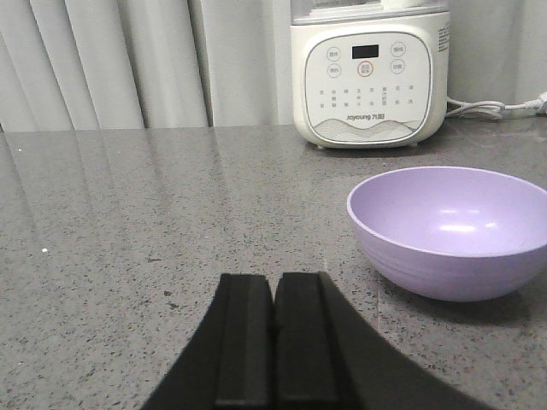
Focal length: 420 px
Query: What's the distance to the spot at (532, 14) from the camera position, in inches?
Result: 24.2 in
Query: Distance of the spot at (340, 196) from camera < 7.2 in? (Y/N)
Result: N
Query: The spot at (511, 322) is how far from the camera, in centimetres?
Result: 25.9 cm
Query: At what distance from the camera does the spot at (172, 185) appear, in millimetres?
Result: 526 mm
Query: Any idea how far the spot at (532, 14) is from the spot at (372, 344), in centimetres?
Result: 70.4 cm
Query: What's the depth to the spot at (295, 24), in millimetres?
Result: 534 mm
